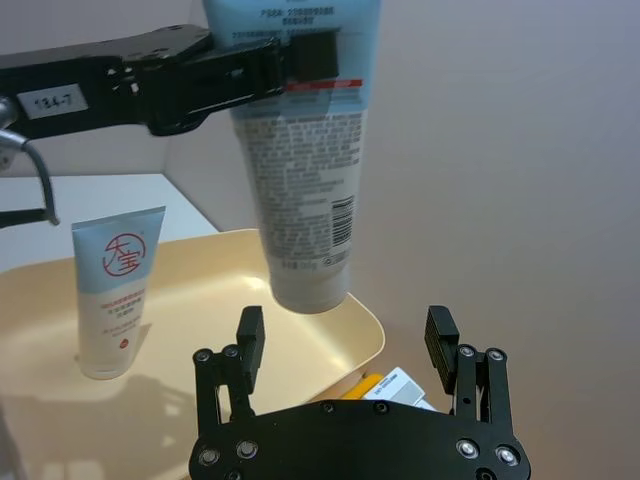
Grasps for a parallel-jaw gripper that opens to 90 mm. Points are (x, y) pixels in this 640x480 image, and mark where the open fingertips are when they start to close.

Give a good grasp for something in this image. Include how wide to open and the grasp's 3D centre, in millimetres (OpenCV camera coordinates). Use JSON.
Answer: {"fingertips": [[60, 260], [174, 242]], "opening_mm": 89, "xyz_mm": [-161, 8, 318]}

